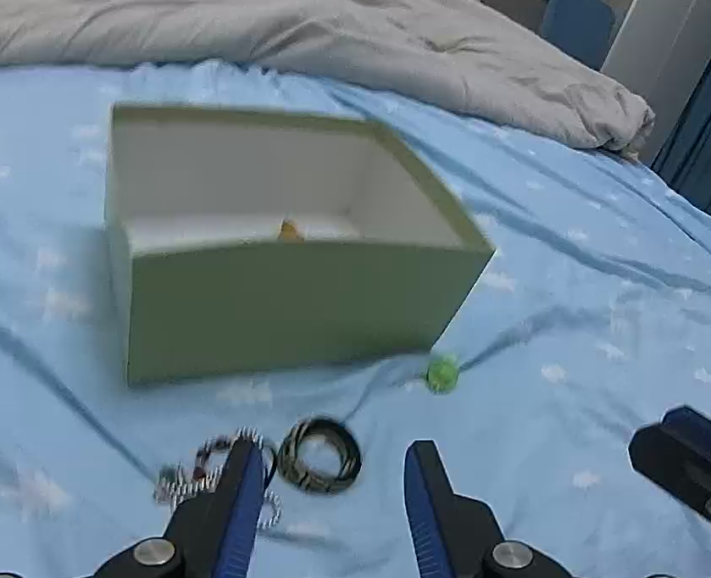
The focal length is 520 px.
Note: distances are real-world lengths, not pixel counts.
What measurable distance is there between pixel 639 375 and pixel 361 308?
0.323m

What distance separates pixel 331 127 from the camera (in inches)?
16.89

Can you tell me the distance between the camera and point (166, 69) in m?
0.673

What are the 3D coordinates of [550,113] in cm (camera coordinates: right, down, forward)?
(40.2, -36.5, 98.0)

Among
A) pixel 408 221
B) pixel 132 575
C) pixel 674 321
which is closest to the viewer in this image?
pixel 132 575

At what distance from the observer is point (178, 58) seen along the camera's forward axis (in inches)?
27.08

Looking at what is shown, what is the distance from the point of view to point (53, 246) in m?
0.358

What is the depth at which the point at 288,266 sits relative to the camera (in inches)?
11.20

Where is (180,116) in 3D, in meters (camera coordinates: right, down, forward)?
(-0.129, -0.131, 0.362)

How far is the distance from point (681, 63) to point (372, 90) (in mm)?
1940

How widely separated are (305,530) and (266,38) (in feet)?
2.364

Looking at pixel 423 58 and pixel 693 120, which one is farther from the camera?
pixel 693 120

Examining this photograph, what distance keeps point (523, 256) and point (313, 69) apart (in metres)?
0.456

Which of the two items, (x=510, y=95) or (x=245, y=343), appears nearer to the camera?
(x=245, y=343)

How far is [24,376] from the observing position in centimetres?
27.0

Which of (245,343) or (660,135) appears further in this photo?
(660,135)

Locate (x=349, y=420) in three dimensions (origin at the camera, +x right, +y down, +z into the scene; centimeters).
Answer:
(-0.3, 8.3, 32.4)

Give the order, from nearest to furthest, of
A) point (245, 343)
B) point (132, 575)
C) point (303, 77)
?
point (132, 575) → point (245, 343) → point (303, 77)

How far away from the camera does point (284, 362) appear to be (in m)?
0.338

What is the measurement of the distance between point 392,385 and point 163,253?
19.1 centimetres

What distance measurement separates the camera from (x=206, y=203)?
430mm

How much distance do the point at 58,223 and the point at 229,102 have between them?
1.075 feet

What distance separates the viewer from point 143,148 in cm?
36.6
